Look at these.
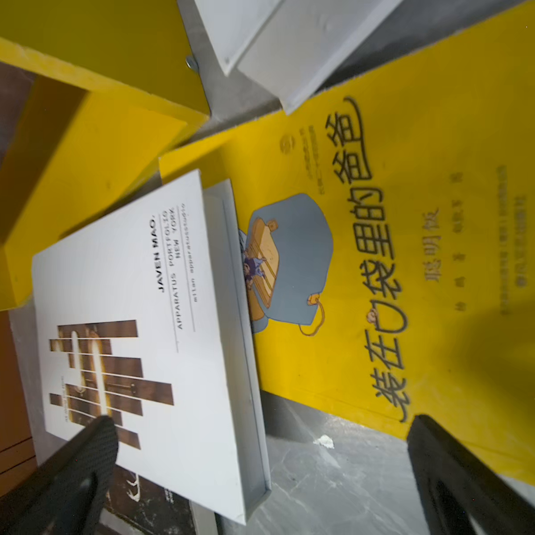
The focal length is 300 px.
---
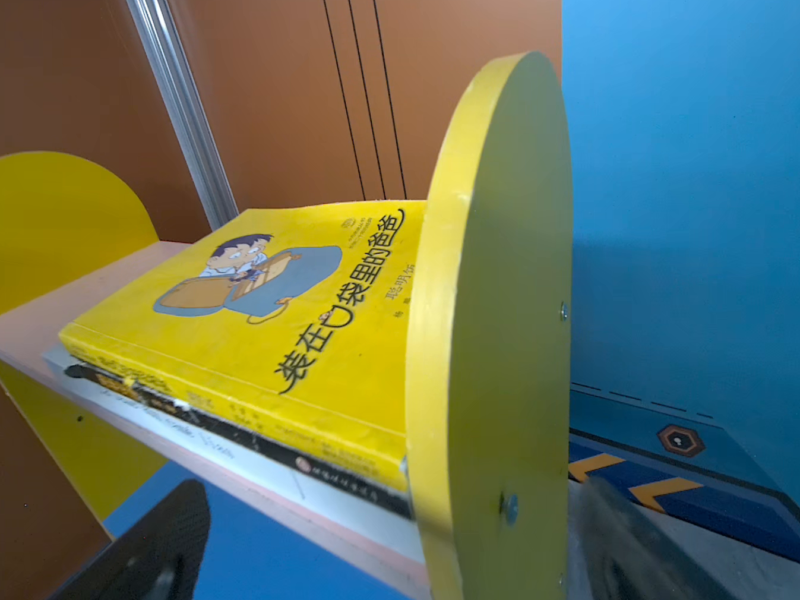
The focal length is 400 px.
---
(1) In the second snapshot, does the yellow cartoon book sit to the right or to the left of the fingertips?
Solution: left
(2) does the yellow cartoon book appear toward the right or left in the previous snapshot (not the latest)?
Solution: right
